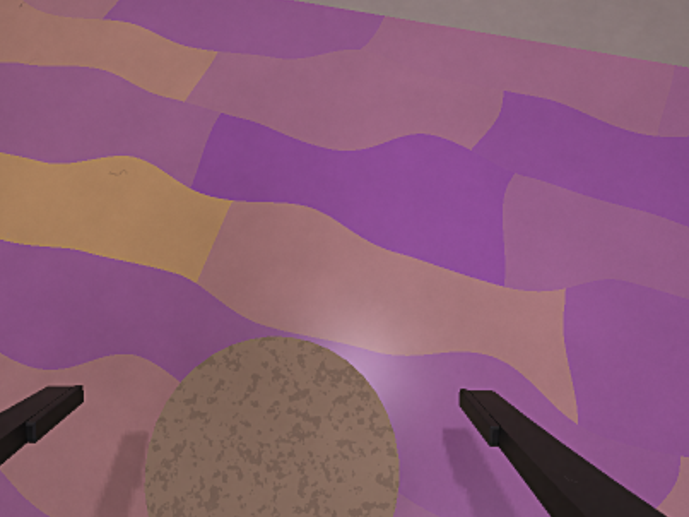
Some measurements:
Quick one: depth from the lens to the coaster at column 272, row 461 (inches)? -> approximately 7.0 in
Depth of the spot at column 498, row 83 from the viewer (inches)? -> approximately 9.5 in
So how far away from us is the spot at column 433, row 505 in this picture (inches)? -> approximately 6.9 in
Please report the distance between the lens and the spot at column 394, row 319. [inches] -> approximately 7.9 in
